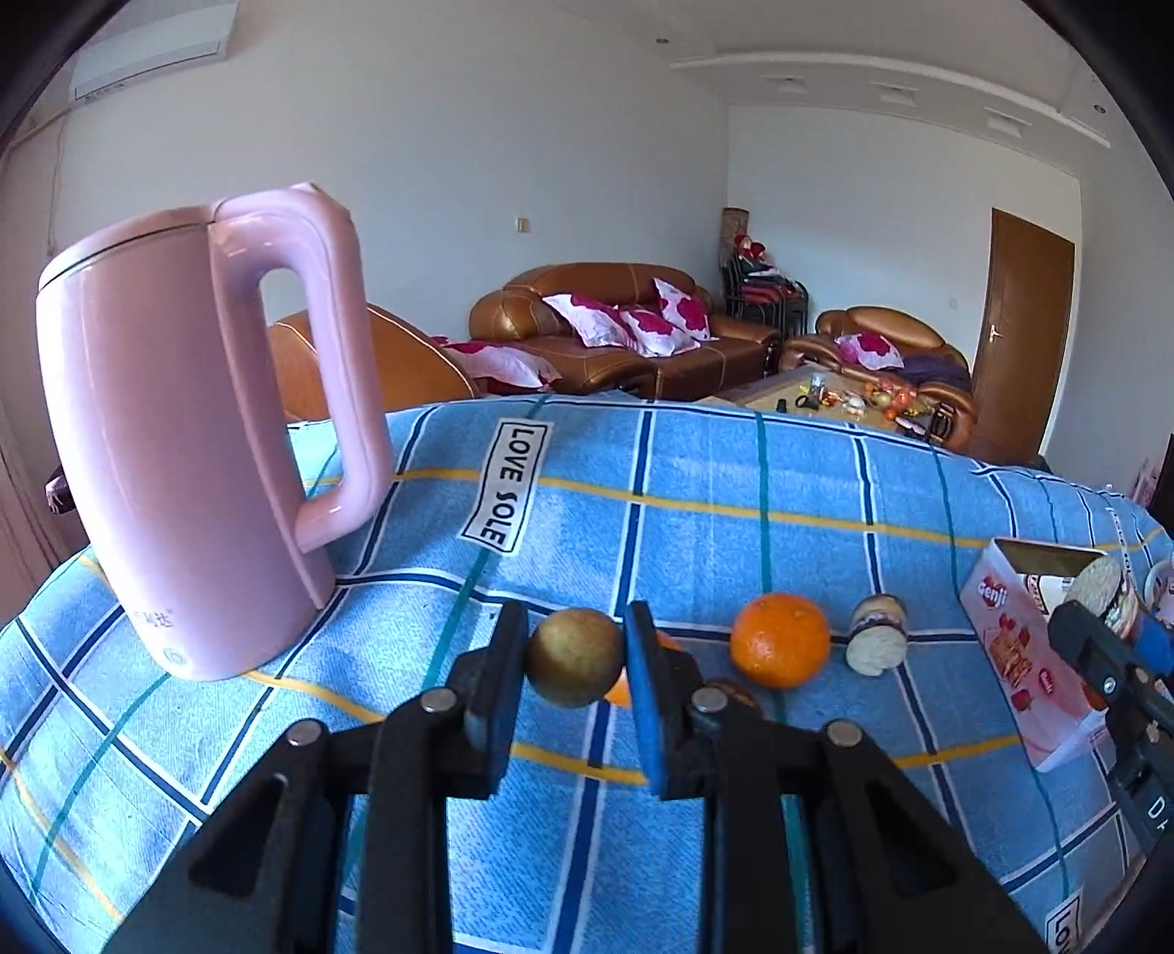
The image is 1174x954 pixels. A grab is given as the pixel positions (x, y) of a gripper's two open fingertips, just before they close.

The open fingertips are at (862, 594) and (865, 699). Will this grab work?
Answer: Yes

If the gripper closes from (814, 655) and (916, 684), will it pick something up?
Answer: No

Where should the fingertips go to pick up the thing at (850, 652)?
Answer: [[826, 628], [909, 655]]

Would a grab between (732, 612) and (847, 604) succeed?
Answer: No

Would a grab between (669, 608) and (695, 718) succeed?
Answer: No

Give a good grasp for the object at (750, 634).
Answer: [[710, 623], [838, 682]]

